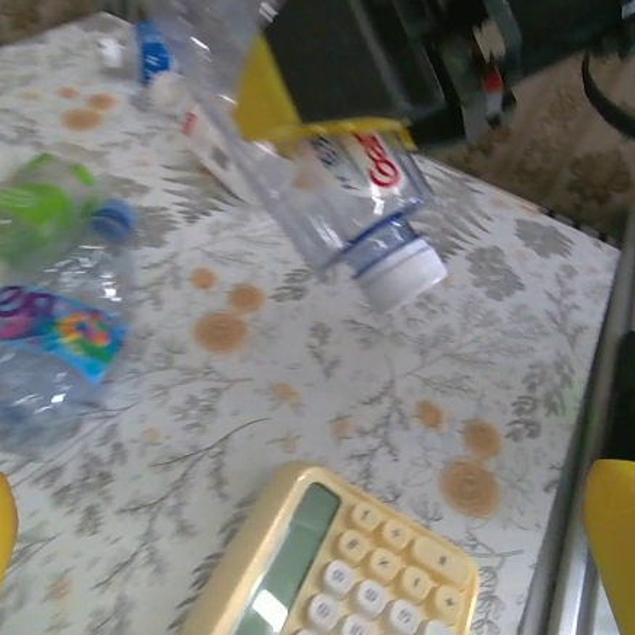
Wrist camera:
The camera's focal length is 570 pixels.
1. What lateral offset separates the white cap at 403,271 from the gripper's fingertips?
Just about 0.041 m to the right.
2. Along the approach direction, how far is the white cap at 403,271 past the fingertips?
Looks like 0.119 m.
